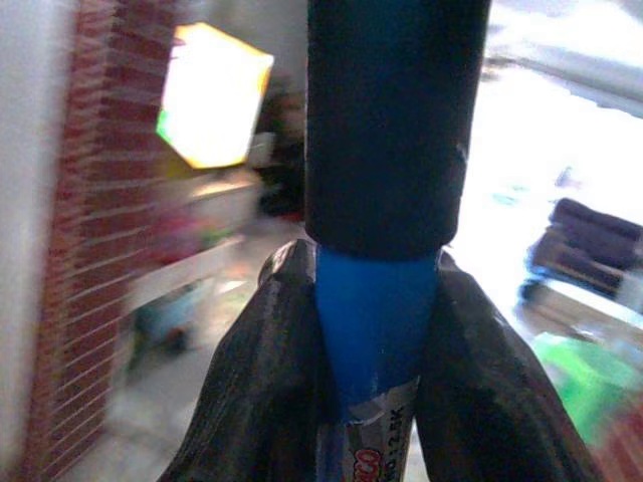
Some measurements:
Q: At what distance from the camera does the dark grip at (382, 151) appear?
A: The depth is 57 mm.
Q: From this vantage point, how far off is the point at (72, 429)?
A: 840 mm from the camera.
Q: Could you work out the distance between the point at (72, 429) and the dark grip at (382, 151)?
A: My estimate is 1026 mm.
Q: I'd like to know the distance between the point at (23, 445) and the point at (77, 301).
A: Just about 332 mm.
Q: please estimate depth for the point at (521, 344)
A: 63 mm.
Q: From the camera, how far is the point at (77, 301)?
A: It's 704 mm away.
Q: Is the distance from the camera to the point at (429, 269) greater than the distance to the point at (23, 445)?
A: no
